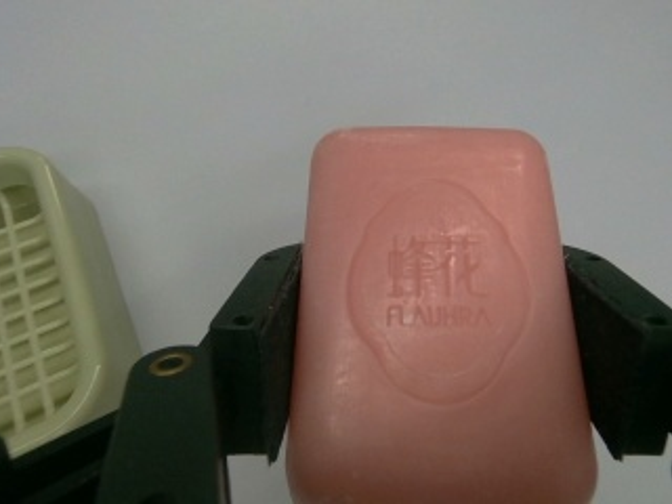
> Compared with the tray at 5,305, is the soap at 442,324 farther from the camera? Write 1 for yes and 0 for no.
0
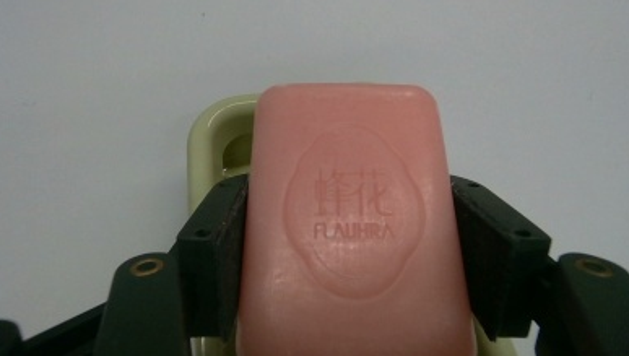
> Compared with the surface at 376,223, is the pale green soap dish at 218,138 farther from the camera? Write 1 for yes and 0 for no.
1
